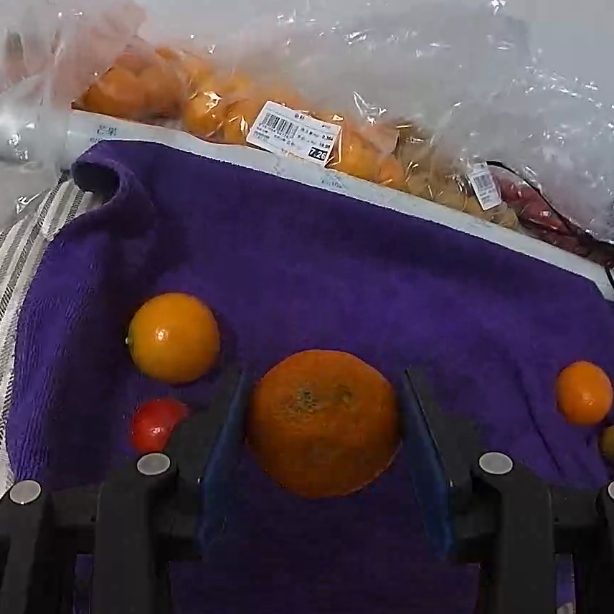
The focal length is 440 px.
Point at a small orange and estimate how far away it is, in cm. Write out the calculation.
Location: (172, 334)
Endpoints: (159, 295), (188, 383)
Apparent span = sqrt((188 - 159)**2 + (383 - 295)**2) = 93 px
Physical span ~ 3.3 cm
Distance from the camera = focal length * physical span / apparent span = 440 * 3.3 / 93 = 15.6 cm
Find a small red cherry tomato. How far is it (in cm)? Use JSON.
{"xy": [152, 422], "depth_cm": 12.6}
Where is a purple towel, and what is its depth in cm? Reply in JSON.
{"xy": [295, 266], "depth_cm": 22.8}
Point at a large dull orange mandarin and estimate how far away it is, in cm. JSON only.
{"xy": [323, 435], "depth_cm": 9.8}
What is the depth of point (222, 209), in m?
0.215
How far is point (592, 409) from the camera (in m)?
0.212
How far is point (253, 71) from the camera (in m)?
0.298
